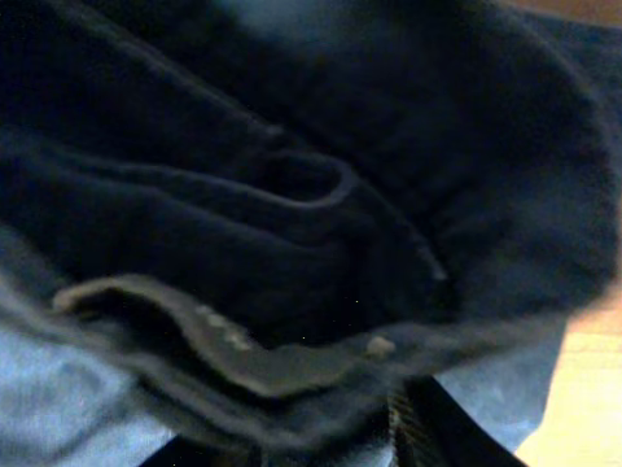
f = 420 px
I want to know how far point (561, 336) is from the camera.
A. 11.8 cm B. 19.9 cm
A.
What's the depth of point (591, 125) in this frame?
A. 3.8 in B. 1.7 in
A.
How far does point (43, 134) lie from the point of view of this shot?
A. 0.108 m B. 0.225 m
A.
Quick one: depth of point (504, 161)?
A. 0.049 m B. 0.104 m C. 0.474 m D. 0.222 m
B.
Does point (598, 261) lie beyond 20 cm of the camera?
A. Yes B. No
B.
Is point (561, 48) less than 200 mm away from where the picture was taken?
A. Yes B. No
A.
